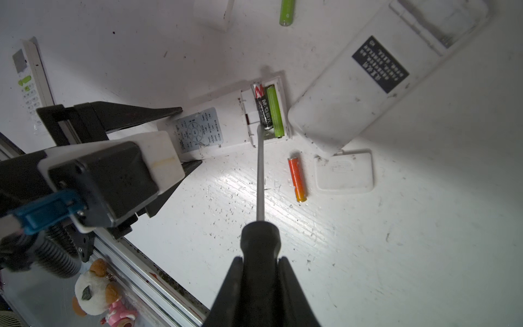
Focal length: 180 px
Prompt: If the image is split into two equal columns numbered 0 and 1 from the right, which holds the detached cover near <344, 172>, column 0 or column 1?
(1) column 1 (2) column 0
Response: (2)

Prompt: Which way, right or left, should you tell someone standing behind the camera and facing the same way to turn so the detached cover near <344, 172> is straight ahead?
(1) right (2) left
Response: (1)

